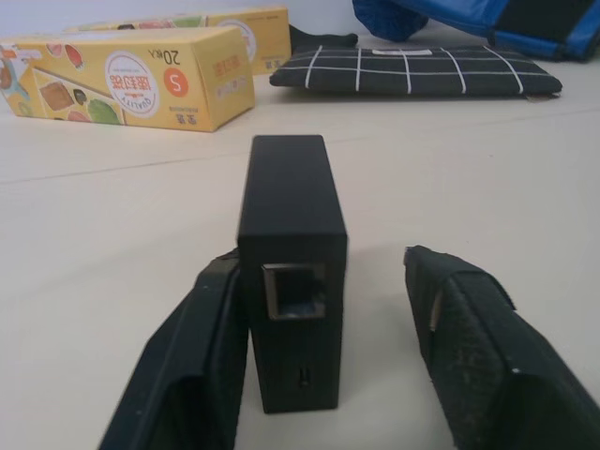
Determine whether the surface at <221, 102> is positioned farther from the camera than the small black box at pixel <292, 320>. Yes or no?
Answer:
Yes
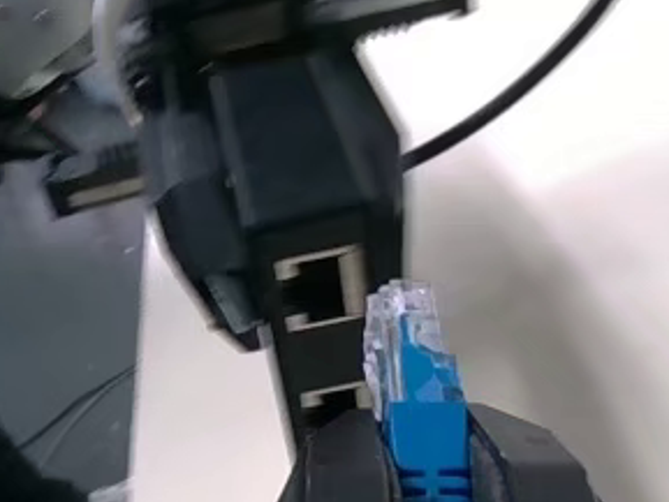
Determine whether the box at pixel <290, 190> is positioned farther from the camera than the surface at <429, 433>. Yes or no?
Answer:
Yes
